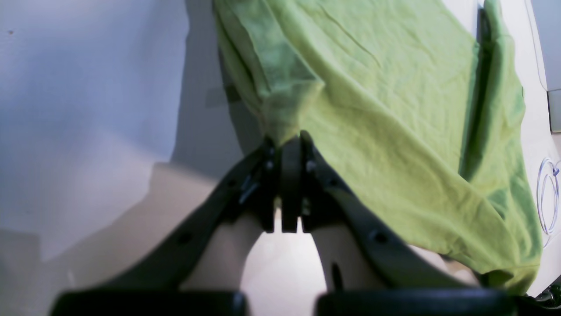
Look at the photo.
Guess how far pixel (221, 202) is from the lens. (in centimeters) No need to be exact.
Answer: I'd say 8 centimeters.
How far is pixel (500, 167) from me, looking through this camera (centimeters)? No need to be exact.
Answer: Its depth is about 34 centimeters.
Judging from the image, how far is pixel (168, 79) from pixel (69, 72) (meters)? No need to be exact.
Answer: Somewhere around 0.06 meters.
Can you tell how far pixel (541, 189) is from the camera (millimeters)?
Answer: 465 millimeters or so.
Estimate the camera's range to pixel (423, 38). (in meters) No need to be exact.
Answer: Depth: 0.30 meters.
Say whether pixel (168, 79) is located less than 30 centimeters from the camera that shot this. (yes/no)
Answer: yes
